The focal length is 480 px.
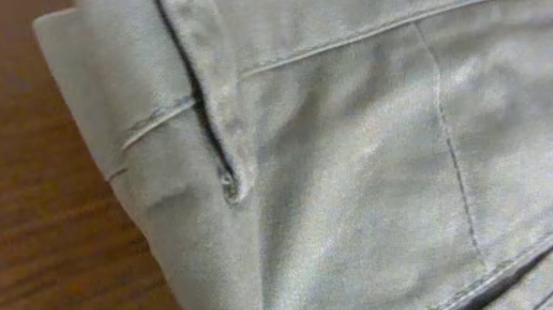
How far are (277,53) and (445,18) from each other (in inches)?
3.10

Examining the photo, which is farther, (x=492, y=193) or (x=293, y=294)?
(x=492, y=193)

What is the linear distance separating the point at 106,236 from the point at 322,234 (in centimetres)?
6.5

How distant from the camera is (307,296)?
0.473ft

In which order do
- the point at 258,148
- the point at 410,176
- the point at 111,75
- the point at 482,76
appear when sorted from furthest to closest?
1. the point at 482,76
2. the point at 410,176
3. the point at 258,148
4. the point at 111,75

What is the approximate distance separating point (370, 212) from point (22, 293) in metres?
0.107

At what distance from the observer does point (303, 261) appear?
14.4 cm

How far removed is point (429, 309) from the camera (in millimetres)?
166

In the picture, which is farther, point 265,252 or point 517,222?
point 517,222

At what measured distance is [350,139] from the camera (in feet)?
0.514

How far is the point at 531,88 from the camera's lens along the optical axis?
0.681 ft

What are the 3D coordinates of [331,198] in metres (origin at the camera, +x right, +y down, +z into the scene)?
(0.017, 0.014, 0.151)

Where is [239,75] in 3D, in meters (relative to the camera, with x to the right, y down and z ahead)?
(-0.011, -0.023, 0.139)

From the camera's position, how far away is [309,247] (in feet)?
0.477

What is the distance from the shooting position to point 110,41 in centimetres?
11.9

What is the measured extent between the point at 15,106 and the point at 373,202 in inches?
4.41

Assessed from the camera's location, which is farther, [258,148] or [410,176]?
[410,176]

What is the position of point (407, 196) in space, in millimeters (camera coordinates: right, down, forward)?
(45, 14, 167)

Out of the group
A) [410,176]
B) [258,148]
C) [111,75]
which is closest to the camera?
[111,75]

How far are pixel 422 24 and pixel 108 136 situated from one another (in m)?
0.122

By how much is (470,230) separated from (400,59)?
68 mm

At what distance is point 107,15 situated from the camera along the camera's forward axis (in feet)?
0.391

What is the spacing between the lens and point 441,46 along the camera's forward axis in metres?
0.184
